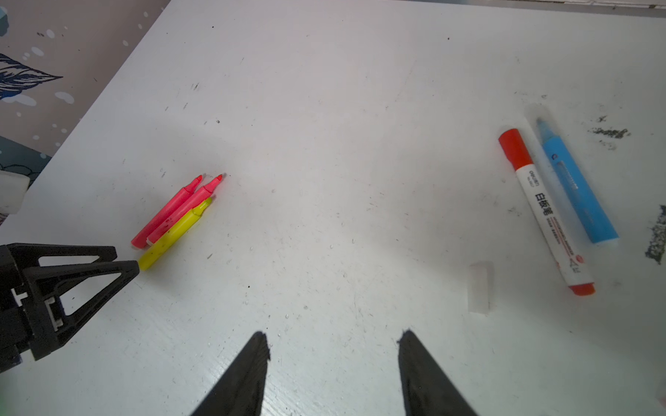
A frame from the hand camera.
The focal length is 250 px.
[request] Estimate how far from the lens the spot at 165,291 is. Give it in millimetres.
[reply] That's 306 mm.
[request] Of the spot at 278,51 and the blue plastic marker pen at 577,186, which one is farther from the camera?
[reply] That's the spot at 278,51.
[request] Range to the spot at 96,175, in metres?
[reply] About 0.411 m from the camera.
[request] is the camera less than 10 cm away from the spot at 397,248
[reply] no
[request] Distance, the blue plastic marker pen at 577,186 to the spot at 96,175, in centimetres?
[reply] Roughly 63.5 cm in a straight line.
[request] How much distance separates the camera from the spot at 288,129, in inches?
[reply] 13.2 in or so.
